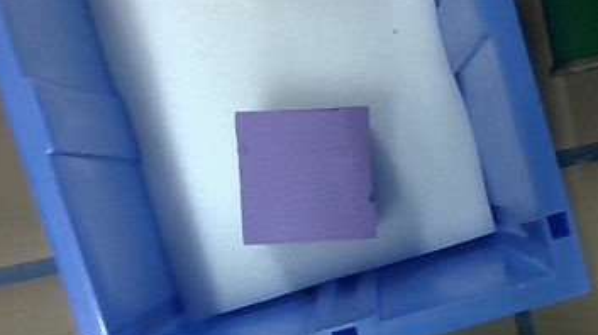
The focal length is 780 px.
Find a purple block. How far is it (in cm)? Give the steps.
Location: (305, 173)
Edges: (240, 179), (374, 171)
Span in pixels = √((374 - 240)² + (179 - 171)²) = 134 px
True span ≈ 6.0 cm
Depth = focal length × true span / span in pixels = 780 × 6.0 / 134 = 34.9 cm
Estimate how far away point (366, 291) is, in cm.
37.5
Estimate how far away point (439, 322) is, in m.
0.315
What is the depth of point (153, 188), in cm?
40.5
